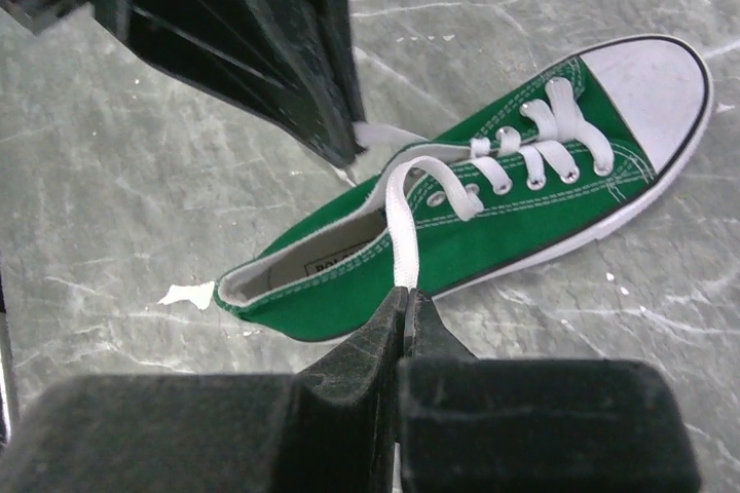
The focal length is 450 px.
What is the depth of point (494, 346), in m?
0.247
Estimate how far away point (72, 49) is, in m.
0.307
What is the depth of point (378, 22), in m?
0.284
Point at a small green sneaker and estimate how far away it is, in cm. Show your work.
Location: (501, 194)
Opposite edges: (263, 324), (709, 79)
Span in pixels = sqrt((709 - 263)^2 + (324 - 79)^2) = 509 px
Physical span ≈ 24.3 cm
Depth = focal length * physical span / span in pixels = 450 * 24.3 / 509 = 21.5 cm
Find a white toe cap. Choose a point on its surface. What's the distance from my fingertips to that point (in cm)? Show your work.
Where the fingertips would meet: pixel (411, 300), depth ≈ 14.9 cm
White toe cap: pixel (649, 71), depth ≈ 21.5 cm
Ahead = object depth - fingertip depth = 21.5 - 14.9 = 6.6 cm
Right of the fingertips ≈ 11.3 cm
Down from the fingertips ≈ -10.3 cm
Total distance = sqrt(ahead^2 + right^2 + down^2) = sqrt(6.6^2 + 11.3^2 + (-10.3)^2) = 16.7 cm
